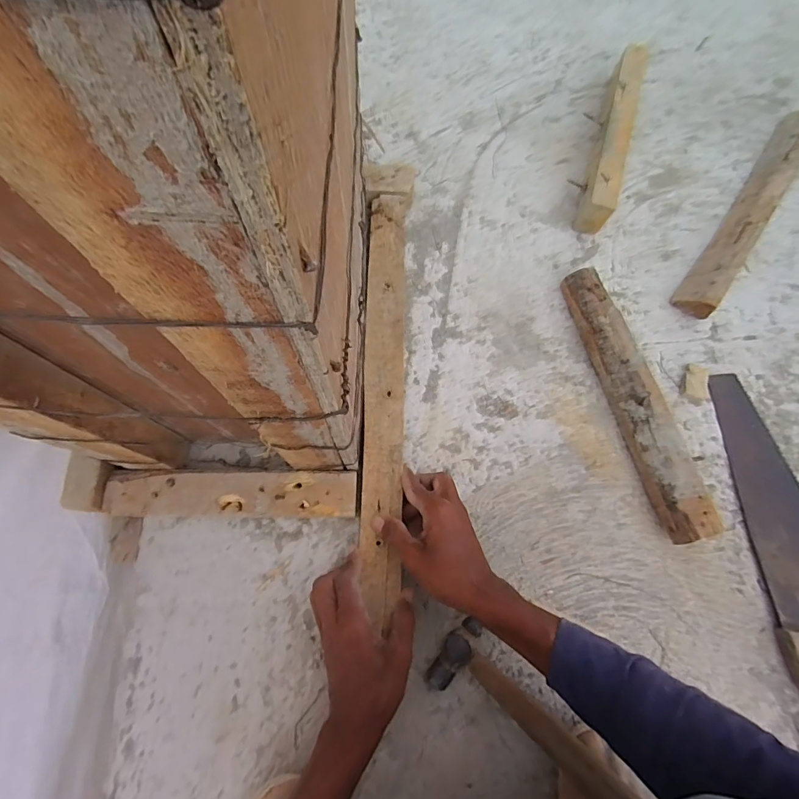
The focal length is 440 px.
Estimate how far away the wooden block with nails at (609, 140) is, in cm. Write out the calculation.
Edges: (639, 44), (590, 234)
Actual size ≈ 30.4 cm
Size in pixels = √((639 - 590)² + (234 - 44)²) = 196 px
Distance from the camera = focal length × actual size / size in pixels = 440 × 30.4 / 196 = 68.2 cm
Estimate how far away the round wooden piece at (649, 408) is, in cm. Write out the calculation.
Edges: (574, 272), (699, 540)
Actual size ≈ 38.0 cm
Size in pixels = √((699 - 574)² + (540 - 272)²) = 296 px
Distance from the camera = focal length × actual size / size in pixels = 440 × 38.0 / 296 = 56.5 cm
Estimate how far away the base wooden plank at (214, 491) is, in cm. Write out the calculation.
Edges: (104, 494), (356, 494)
Actual size ≈ 28.6 cm
Size in pixels = 356 - 104 = 252 px
Distance from the camera = focal length × actual size / size in pixels = 440 × 28.6 / 252 = 49.9 cm
